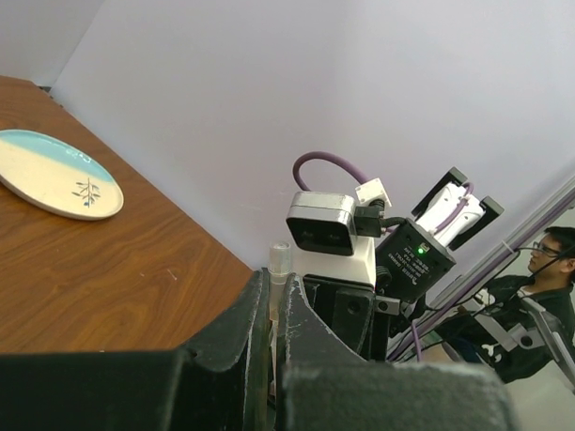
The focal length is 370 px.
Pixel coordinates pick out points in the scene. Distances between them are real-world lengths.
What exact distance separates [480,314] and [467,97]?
495 mm

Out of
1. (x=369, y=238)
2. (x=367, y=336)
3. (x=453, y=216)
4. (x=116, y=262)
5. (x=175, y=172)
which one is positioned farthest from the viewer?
(x=175, y=172)

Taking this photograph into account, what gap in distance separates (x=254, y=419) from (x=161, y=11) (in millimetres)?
930

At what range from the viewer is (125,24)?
82.9 centimetres

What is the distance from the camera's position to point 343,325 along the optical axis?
0.724 feet

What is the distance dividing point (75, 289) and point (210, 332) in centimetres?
45.2

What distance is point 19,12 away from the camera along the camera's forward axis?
0.689 metres

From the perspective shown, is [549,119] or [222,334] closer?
[222,334]

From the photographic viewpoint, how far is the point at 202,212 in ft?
2.948

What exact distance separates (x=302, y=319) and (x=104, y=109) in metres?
0.944

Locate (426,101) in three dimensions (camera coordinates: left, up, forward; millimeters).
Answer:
(-293, 240, 765)

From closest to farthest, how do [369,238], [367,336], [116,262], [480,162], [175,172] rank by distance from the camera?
[367,336]
[369,238]
[116,262]
[480,162]
[175,172]

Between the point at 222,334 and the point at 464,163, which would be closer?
the point at 222,334

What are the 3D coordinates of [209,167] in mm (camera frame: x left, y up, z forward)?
(183, 113, 871)

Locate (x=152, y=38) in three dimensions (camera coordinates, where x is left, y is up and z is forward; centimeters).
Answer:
(30.2, 39.6, 82.6)

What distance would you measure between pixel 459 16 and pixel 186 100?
1.985ft

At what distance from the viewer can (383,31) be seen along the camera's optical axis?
748 millimetres

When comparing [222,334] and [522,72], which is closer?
[222,334]

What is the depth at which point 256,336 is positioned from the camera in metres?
0.085

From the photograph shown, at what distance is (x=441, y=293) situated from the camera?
2.784ft

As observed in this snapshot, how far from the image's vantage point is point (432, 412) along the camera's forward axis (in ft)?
0.098

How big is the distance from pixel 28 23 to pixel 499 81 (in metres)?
0.939

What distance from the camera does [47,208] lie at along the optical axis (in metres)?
0.527
